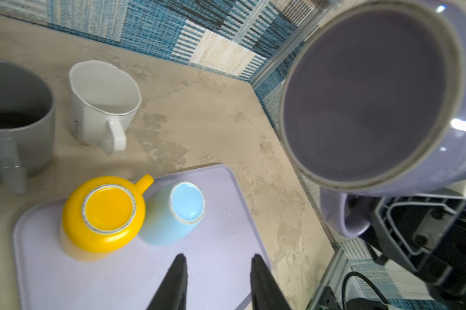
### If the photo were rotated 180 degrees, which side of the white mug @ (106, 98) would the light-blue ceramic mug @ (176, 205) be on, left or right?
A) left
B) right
A)

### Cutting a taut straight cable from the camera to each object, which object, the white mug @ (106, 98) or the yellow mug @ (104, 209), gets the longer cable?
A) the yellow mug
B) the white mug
B)

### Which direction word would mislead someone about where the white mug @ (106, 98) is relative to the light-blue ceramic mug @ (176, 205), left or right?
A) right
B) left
A)

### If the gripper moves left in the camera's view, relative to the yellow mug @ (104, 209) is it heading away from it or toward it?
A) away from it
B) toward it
B)

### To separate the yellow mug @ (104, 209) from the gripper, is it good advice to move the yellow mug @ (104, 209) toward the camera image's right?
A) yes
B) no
B)

